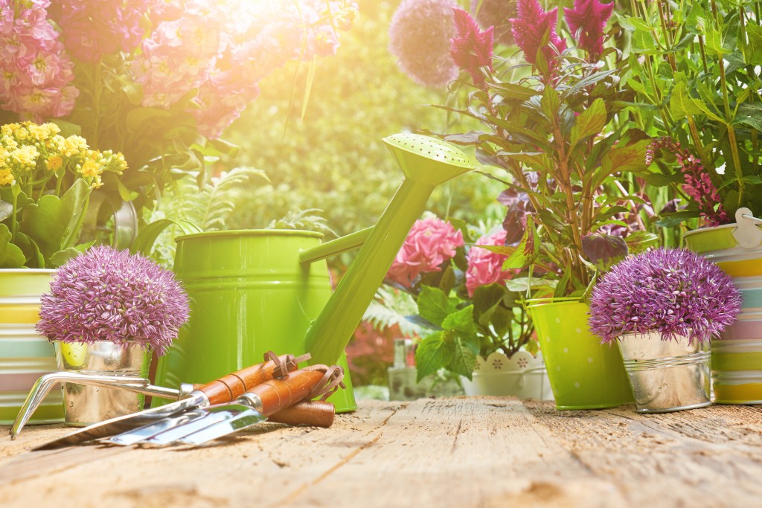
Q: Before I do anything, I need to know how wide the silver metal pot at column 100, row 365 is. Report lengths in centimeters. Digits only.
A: 8.6
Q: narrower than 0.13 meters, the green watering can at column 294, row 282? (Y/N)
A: N.
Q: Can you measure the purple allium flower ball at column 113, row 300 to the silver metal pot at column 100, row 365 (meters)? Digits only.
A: 0.058
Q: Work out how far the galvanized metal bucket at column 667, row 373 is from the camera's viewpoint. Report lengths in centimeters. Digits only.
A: 88.9
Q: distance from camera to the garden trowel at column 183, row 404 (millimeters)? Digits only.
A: 767
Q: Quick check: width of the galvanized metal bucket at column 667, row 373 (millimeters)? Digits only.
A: 84
